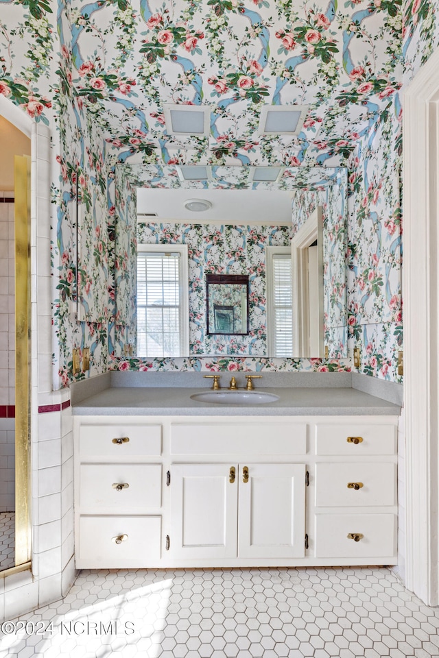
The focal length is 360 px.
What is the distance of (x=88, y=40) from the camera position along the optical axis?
1528mm

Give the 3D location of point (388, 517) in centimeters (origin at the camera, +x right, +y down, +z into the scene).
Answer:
(78, 87, 166)

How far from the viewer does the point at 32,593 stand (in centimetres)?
145

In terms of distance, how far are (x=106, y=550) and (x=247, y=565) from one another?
25.4 inches

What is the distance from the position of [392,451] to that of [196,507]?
933 millimetres

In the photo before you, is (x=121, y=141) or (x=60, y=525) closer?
(x=60, y=525)

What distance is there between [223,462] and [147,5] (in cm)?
197

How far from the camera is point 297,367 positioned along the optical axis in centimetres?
223

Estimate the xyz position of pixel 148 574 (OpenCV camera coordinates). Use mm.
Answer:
(-328, 1136, 1660)

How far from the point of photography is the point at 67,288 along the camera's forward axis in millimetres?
1594

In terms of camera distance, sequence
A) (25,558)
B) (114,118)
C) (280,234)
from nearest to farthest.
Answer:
(25,558) < (114,118) < (280,234)

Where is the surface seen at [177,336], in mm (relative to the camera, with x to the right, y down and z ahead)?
(-257, 48, 2191)

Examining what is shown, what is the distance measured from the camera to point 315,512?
1.66 metres

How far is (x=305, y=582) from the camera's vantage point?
162 cm

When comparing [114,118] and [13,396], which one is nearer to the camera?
[114,118]

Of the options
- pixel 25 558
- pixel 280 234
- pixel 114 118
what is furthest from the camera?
pixel 280 234

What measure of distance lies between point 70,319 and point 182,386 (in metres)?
0.80

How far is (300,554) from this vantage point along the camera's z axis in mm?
1651

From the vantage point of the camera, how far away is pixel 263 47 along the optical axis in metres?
1.56

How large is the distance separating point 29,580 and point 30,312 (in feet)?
3.57

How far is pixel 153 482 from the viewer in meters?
1.62

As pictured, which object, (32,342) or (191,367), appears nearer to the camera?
(32,342)

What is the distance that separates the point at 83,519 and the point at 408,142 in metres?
2.20
